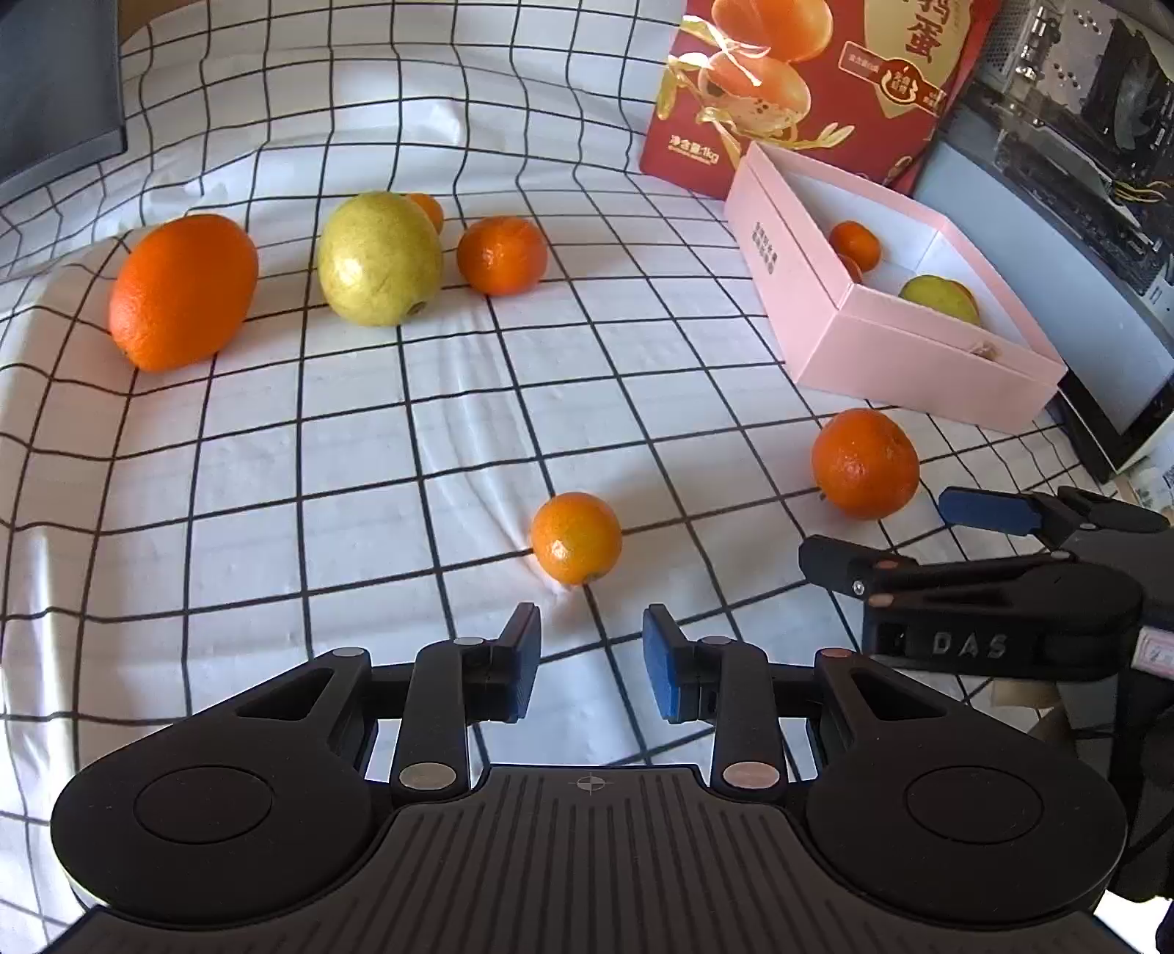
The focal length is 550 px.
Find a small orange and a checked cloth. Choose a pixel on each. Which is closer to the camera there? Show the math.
Small orange: pixel (576, 537), depth ≈ 17.2 cm
Checked cloth: pixel (308, 470), depth ≈ 19.4 cm
Compare the depths: 17.2 < 19.4
Closer to the camera: small orange
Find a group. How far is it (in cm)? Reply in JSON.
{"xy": [503, 254], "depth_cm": 24.7}
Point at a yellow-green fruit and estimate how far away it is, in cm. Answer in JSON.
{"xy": [380, 256], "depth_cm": 20.7}
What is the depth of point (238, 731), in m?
0.061
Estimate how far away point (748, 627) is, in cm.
18.9
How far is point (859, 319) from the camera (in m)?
0.235
